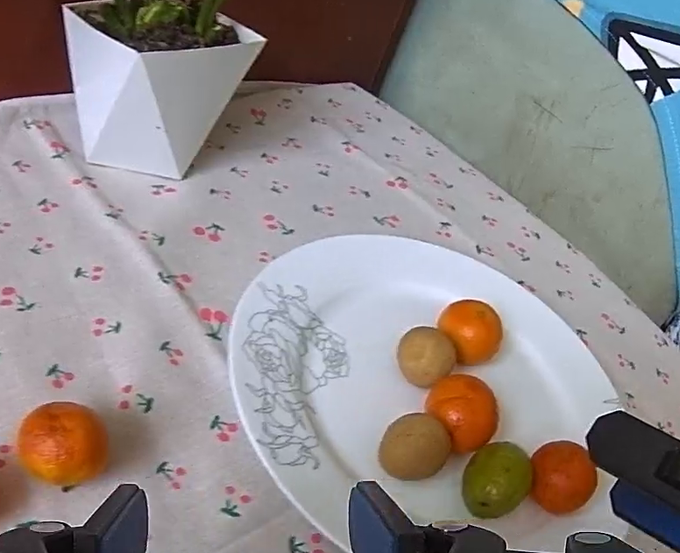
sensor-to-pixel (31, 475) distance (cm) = 20.1
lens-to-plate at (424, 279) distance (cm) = 35.2
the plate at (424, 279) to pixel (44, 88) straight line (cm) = 25.9
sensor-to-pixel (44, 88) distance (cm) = 37.0
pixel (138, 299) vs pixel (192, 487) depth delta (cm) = 5.9
